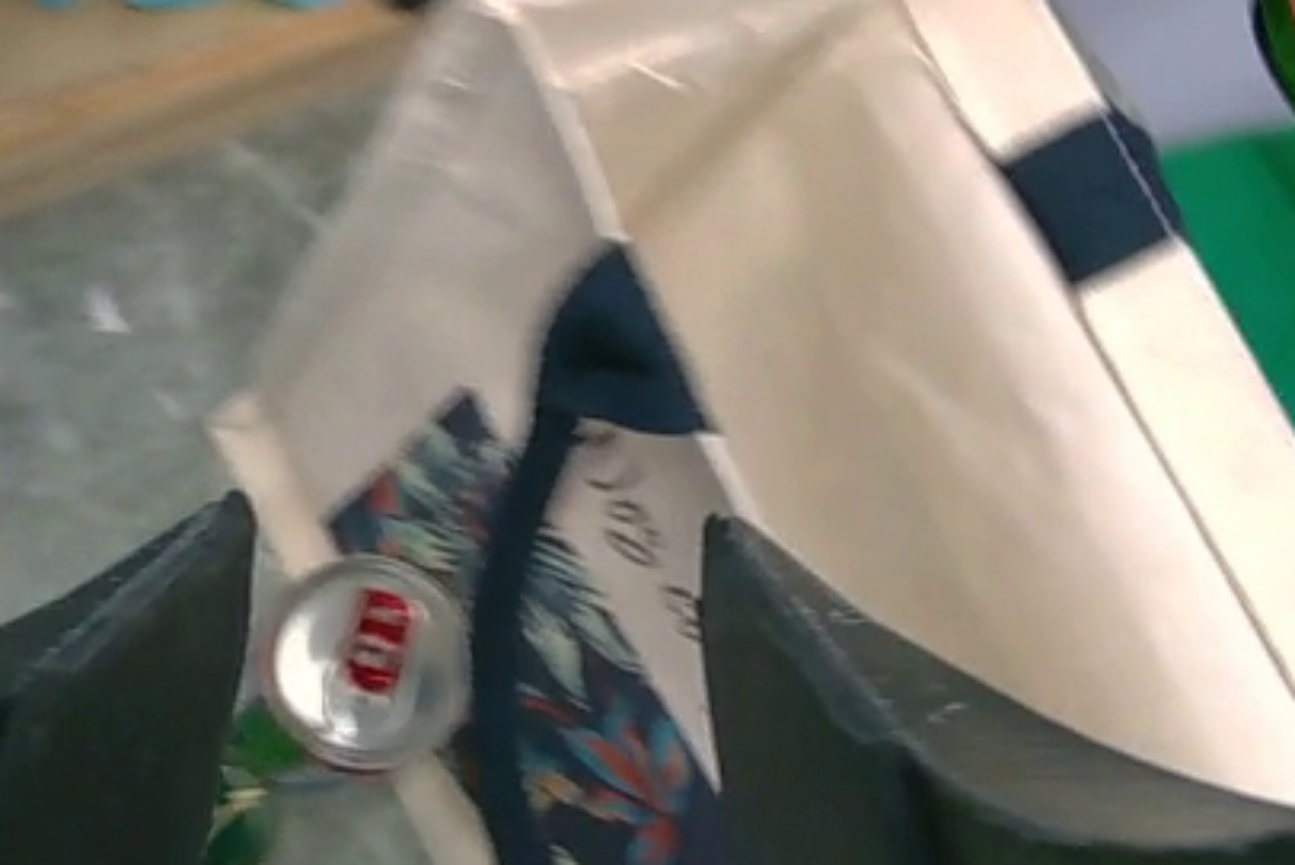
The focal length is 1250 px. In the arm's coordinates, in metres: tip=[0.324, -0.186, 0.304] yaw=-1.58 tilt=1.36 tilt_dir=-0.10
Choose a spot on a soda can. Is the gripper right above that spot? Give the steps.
Soda can: pixel (368, 639)
Going straight down, the gripper lands at: (146, 824)
Gap right in the picture ≈ 0.031 m
Gap up in the picture ≈ 0.030 m
Picture right, in the arm's axes = (cos(yaw), sin(yaw)) = (cos(-1.58), sin(-1.58)) = (-0.009, -1.000)
Picture up, in the arm's axes = (-sin(yaw), cos(yaw)) = (1.000, -0.009)
Move = gap right * picture right + gap up * picture up = 0.031 * (-0.009, -1.000) + 0.030 * (1.000, -0.009) = (0.030, -0.031) m
Target = tip + move = (0.324, -0.186) + (0.030, -0.031) = (0.354, -0.217) m
Distance to move = sqrt(0.030^2 + (-0.031)^2) = 0.043 m
Lined up (within 0.02 m)? 0.043 >= 0.02, so no
